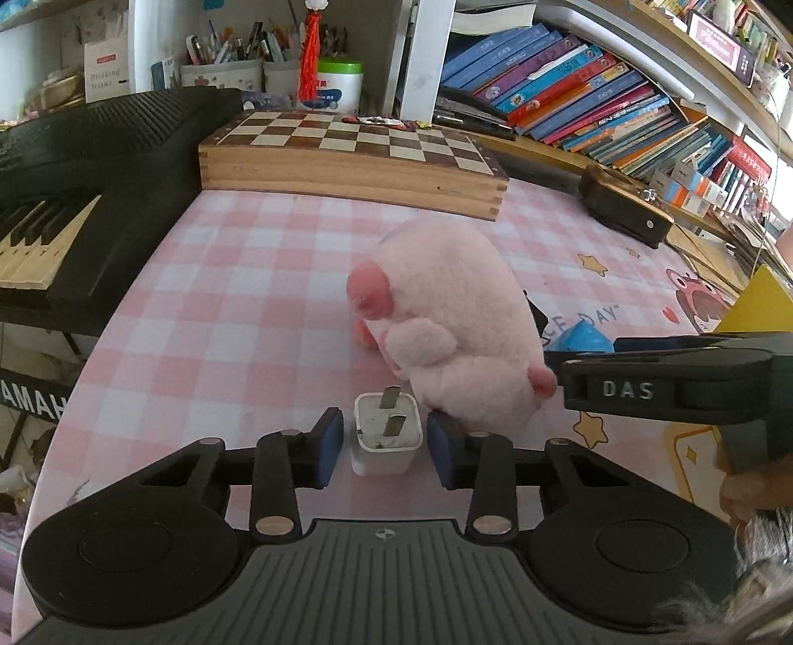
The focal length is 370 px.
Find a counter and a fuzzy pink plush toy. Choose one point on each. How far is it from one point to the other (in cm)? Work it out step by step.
Counter: pixel (237, 318), depth ≈ 20.3 cm
Fuzzy pink plush toy: pixel (447, 338), depth ≈ 13.7 cm
Offset in the image plane ≈ 10.8 cm
Depth offset = 20.3 − 13.7 = 6.6 cm
Distance = √(offset in the image plane² + depth offset²) = √(10.8² + 6.6²) = 12.7 cm
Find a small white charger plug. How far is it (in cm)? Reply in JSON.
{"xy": [387, 435], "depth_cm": 13.6}
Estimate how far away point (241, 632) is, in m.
0.04
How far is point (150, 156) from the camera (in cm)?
26.4
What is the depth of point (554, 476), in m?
0.08
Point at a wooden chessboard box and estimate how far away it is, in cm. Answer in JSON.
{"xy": [347, 163], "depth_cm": 29.2}
